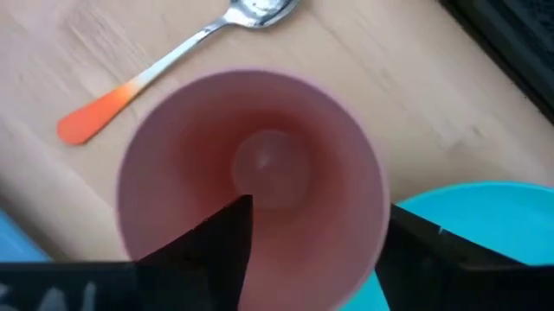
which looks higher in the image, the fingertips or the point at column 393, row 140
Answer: The point at column 393, row 140.
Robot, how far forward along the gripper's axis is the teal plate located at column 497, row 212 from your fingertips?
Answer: 2.5 inches.
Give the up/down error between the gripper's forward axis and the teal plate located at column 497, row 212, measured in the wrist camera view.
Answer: Down by 1.8 inches.
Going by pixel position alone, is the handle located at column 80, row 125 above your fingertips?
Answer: Yes.
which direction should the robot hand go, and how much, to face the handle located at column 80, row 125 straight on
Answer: Left by 5.6 inches, up by 0.4 inches.
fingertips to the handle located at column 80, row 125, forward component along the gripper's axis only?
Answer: 3.2 inches.
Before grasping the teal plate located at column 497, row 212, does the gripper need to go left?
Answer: No.
